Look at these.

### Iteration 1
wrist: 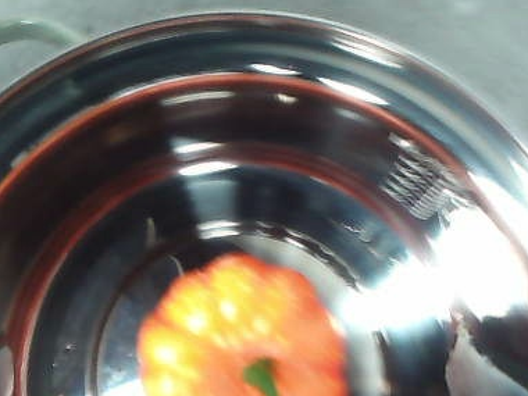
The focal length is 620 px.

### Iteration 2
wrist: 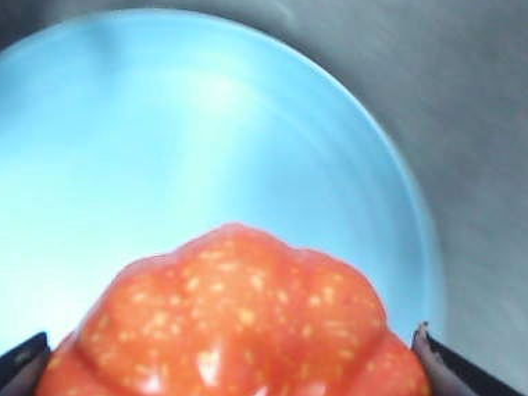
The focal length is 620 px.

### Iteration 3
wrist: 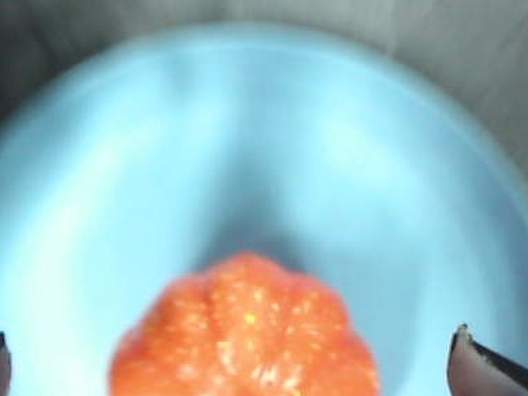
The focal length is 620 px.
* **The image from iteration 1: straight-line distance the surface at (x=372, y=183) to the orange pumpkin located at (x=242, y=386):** 9.8 cm
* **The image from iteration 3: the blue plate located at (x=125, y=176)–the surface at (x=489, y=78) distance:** 13.3 cm
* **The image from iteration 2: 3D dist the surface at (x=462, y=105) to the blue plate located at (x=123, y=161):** 14.0 cm
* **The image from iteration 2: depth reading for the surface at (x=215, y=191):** 25.4 cm
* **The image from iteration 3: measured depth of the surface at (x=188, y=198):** 22.2 cm
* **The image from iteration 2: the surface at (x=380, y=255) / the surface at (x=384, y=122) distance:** 5.6 cm
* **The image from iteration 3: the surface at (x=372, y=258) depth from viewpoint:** 21.9 cm
